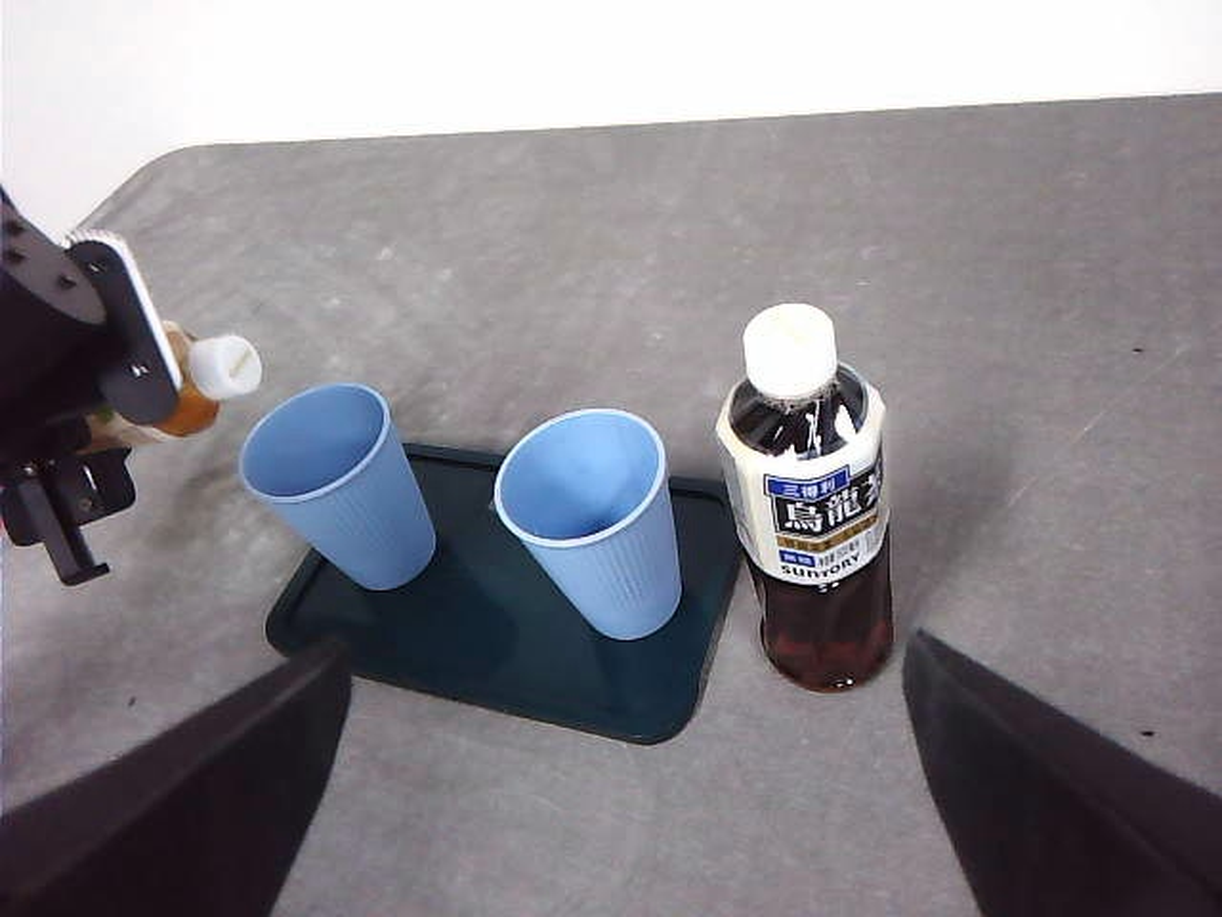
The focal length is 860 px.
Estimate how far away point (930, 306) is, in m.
0.57
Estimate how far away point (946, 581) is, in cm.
44.4
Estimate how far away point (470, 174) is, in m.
0.81
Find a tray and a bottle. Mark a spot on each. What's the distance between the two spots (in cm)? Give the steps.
Tray: pixel (482, 631), depth ≈ 48.0 cm
Bottle: pixel (799, 425), depth ≈ 29.9 cm
Difference across the image ≈ 17.8 cm
Depth difference = 48.0 - 29.9 = 18.1 cm
Straight-line distance = sqrt(difference across the image^2 + depth difference^2) = sqrt(17.8^2 + 18.1^2) = 25.4 cm
